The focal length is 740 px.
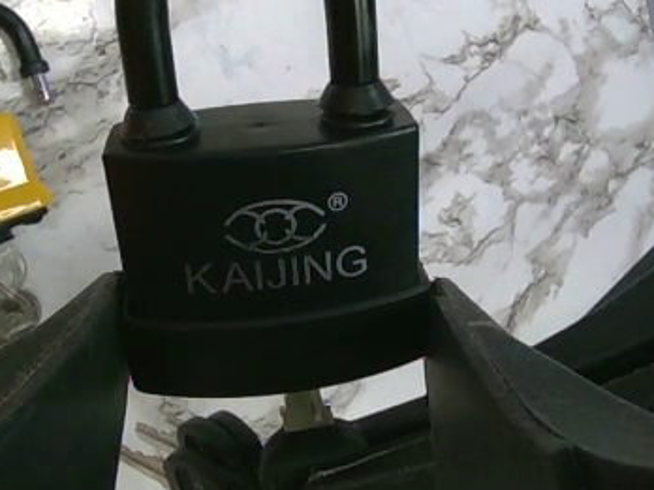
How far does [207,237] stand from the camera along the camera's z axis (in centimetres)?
11.9

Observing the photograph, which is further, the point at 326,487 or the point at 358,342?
the point at 326,487

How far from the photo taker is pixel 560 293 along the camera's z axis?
19.86 inches

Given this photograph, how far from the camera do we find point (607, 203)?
1.777 feet

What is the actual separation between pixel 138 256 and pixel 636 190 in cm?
52.3

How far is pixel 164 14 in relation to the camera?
4.43 inches

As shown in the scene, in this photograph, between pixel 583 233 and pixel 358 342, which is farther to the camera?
pixel 583 233

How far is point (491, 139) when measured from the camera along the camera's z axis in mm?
449

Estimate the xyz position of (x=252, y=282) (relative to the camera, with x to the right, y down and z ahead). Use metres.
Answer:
(-0.012, 0.006, 0.123)

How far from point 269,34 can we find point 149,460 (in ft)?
0.637

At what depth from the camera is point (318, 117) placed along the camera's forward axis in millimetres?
125

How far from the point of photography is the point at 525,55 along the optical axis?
469 millimetres

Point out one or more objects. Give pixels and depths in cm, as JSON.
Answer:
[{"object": "black KAIJING padlock", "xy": [265, 237], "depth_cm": 12.0}]

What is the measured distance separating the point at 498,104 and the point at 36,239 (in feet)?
0.958

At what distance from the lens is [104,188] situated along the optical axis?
0.947 ft

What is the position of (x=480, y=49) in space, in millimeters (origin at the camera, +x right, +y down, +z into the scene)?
(92, -118, 439)

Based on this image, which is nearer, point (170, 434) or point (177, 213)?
point (177, 213)

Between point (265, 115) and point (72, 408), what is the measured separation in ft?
0.187
